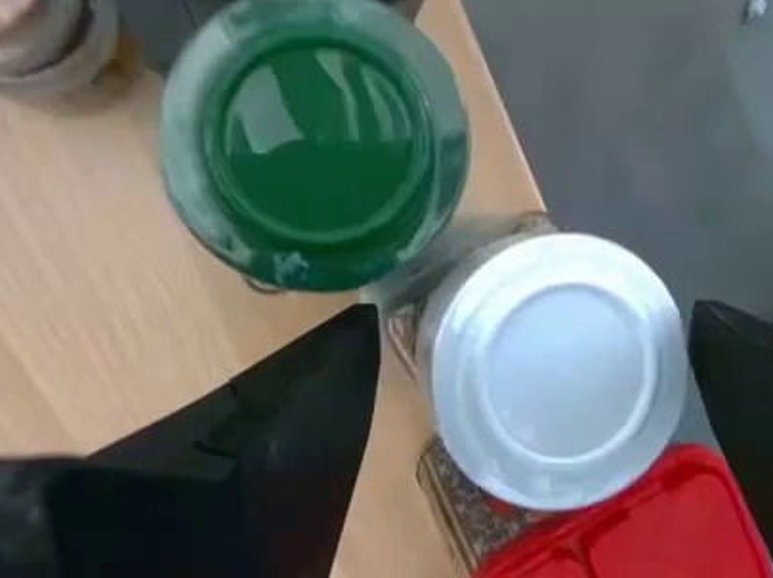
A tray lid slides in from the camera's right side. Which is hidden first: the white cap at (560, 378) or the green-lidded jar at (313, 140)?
The white cap
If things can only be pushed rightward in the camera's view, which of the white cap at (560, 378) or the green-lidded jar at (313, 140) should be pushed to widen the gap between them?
The white cap
